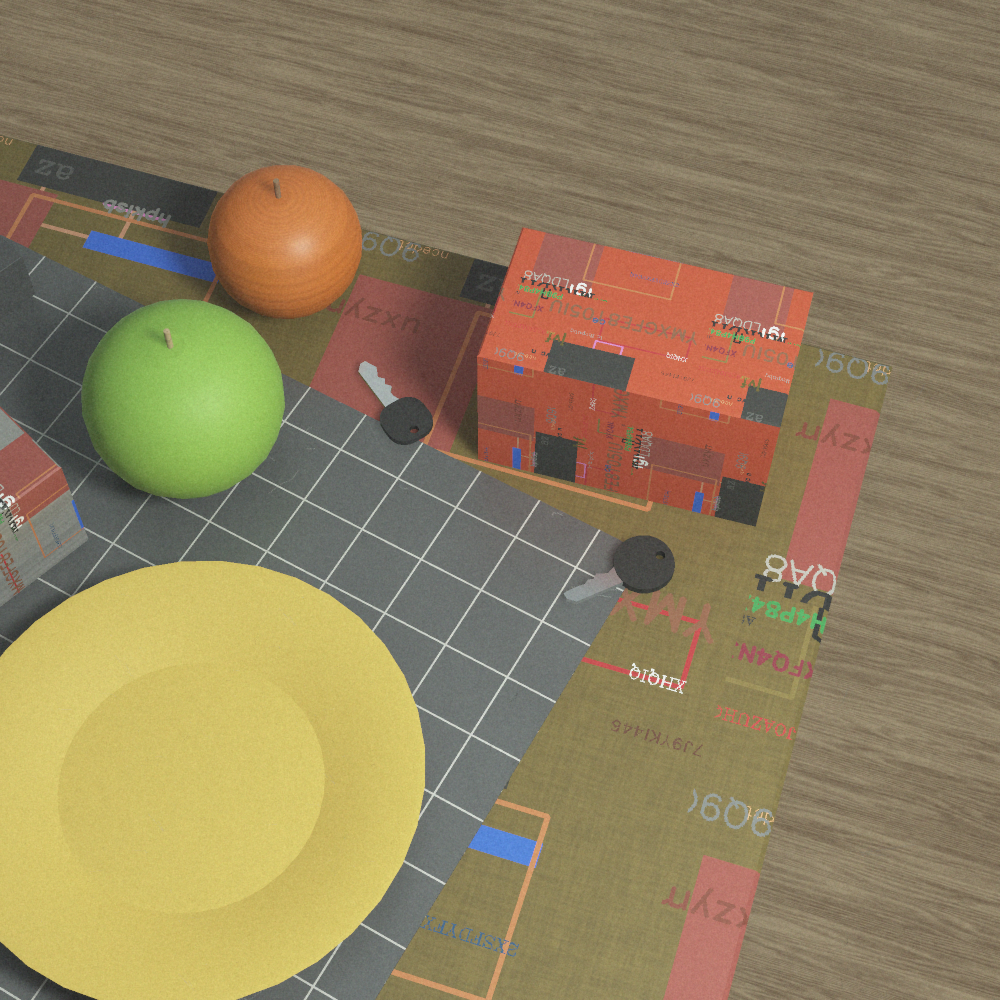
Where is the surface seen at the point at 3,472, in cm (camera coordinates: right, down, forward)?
(-19.1, -1.1, 72.2)

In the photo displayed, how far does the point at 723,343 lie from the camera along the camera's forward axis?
73.2 cm

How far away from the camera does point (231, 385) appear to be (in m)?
0.732

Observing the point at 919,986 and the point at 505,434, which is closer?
the point at 505,434

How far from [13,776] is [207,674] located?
0.272 ft

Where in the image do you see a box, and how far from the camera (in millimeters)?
(638,374), 724 millimeters

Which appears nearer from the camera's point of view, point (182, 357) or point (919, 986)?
point (182, 357)

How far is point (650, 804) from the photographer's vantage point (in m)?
0.718

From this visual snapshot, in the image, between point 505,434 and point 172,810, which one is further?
point 505,434

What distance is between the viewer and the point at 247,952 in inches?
26.53

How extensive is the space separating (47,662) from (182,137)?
1387mm

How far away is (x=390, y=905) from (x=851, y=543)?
1.151 metres

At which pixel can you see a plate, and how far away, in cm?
(199, 782), 71.6 cm

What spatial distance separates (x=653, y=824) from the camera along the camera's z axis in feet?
2.341

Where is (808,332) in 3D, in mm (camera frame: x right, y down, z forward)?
(313, -170, 1903)

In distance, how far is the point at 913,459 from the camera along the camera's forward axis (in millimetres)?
1827

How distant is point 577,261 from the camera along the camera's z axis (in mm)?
752

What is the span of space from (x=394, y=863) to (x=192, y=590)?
0.141 meters

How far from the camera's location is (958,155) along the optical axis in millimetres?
2023
